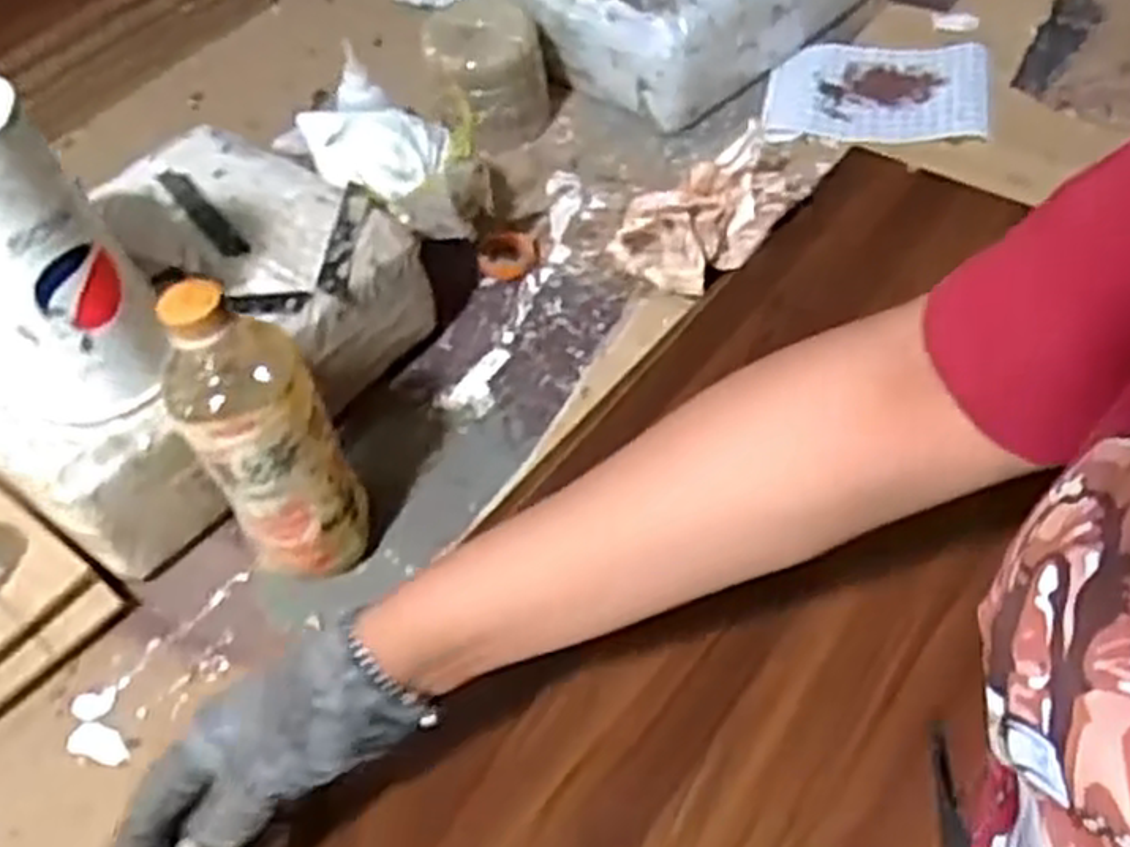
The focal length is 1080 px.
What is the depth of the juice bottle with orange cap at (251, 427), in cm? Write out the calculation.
Edges: (181, 278), (330, 576)
Actual span ≈ 17.8 cm
Span in the image = sqrt((330 - 181)^2 + (576 - 278)^2) = 333 px
Distance = focal length * actual span / span in the image = 1080 * 17.8 / 333 = 57.7 cm
